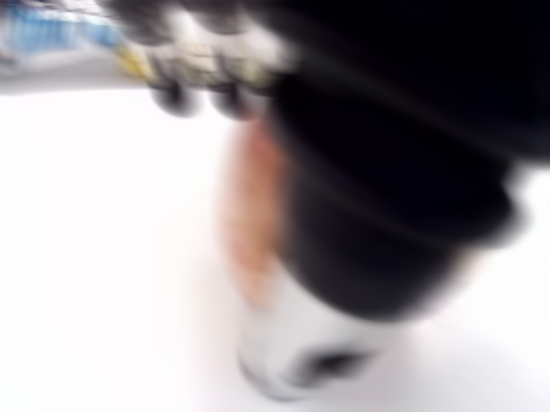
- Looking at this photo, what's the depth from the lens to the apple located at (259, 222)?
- The depth is 9.2 cm.
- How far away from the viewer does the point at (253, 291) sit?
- Approximately 9.8 cm.
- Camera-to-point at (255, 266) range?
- The camera is 9.5 cm from the point at (255, 266).
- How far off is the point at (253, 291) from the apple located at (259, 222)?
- Around 2.1 cm, point to point.
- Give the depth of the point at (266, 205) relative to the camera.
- Roughly 9.0 cm from the viewpoint.
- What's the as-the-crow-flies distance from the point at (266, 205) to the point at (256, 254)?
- Roughly 1.4 cm.
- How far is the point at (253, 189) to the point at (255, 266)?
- That's roughly 2.1 cm.
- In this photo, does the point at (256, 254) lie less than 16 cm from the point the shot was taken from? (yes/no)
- yes
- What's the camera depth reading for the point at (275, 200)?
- The depth is 8.8 cm.
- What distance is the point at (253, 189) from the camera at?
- Depth: 9.2 cm.
